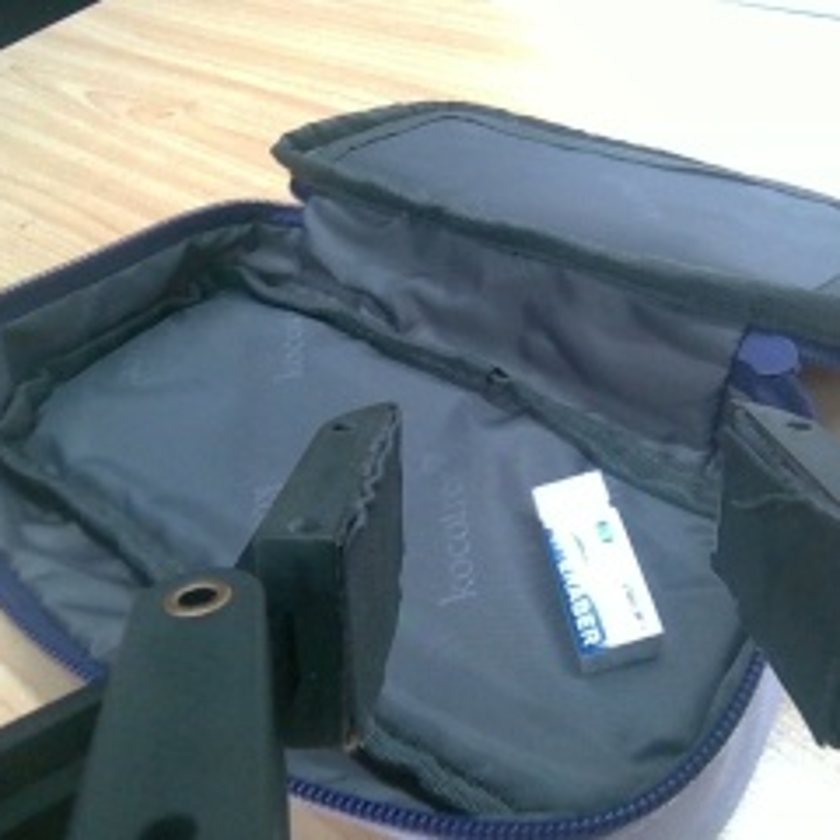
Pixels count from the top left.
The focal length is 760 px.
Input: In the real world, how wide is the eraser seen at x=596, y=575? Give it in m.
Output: 0.017
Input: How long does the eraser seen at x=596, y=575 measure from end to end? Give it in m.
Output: 0.044
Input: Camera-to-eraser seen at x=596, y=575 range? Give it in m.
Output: 0.164
